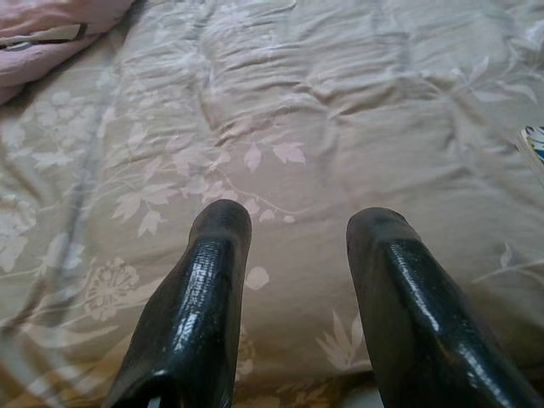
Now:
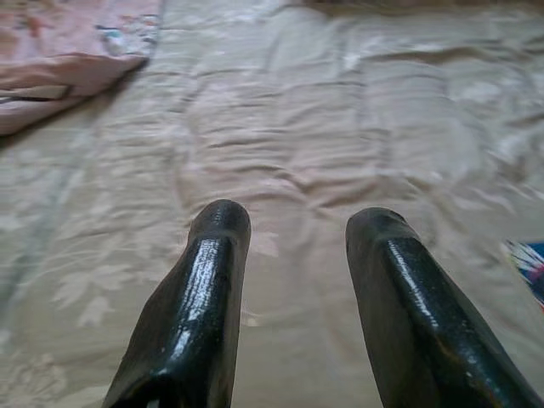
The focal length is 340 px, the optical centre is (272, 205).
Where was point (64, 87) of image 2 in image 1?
[77, 25]
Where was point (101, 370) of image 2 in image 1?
[164, 265]
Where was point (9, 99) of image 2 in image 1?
[30, 43]
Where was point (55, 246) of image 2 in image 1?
[104, 173]
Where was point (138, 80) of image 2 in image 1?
[146, 11]
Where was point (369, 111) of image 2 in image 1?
[385, 15]
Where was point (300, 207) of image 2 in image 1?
[321, 117]
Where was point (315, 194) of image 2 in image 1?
[335, 103]
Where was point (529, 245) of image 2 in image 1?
out of view
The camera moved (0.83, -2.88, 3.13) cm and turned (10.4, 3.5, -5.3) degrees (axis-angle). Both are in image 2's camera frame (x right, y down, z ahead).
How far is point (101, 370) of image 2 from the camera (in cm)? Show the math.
In image 1: (164, 265)
Lens distortion: small
With the camera's turn undone = (164, 265) rotated by (-10.4, -3.5, 5.3) degrees = (126, 321)
Disparity in y = 321 - 370 = -49 px
Pixels from centre = 321 - 205 = 116 px
Depth = (focal length × move down - pixels from centre × move ahead) / disparity = (340 × (-2.88) - 116 × 3.13) / (-49) = (-979.2 - 363.08) / (-49) = -1342.28 / (-49) = 27.4 cm
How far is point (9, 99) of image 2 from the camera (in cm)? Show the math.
In image 1: (30, 43)
Lens distortion: small
With the camera's turn undone = (30, 43) rotated by (-10.4, -3.5, 5.3) degrees = (30, 87)
Disparity in x = 30 - 9 = 21 px
Pixels from centre = 30 - 272 = -242 px
Depth = (focal length × move right - pixels from centre × move ahead) / disparity = (340 × 0.83 - (-242) × 3.13) / 21 = (282.2 - (-757.46)) / 21 = 1039.66 / 21 = 49.5 cm
